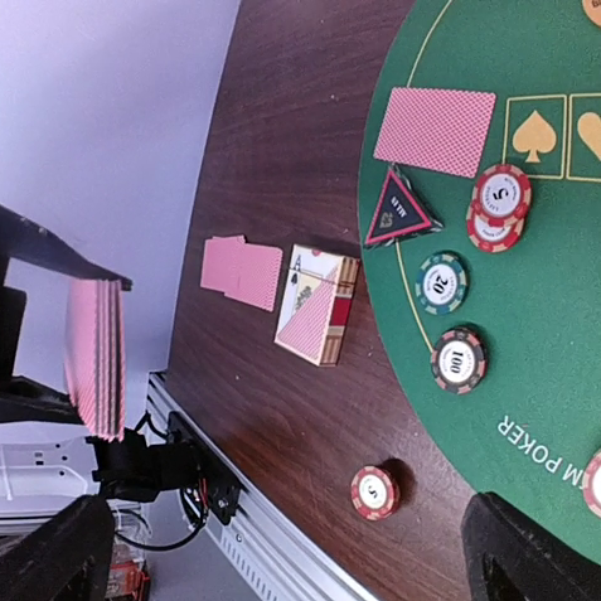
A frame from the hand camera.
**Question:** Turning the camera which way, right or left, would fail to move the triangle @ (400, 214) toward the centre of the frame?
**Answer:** left

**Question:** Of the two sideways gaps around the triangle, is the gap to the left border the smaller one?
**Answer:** no

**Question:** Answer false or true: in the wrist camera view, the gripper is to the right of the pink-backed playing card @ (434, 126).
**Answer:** false

